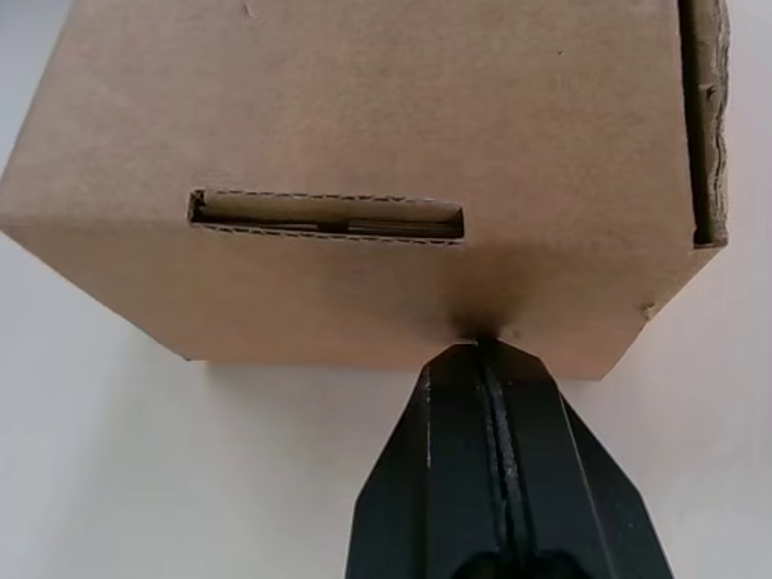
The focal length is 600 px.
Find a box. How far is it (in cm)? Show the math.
Location: (355, 158)
Opposite edges: (9, 163), (722, 163)
Size in the image = 722 - 9 = 713 px
Real size ≈ 9.1 cm
Distance = focal length · real size / size in the image = 600 · 9.1 / 713 = 7.7 cm
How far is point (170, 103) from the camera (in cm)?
7.8
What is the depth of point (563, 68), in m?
0.08
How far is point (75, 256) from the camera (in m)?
0.08
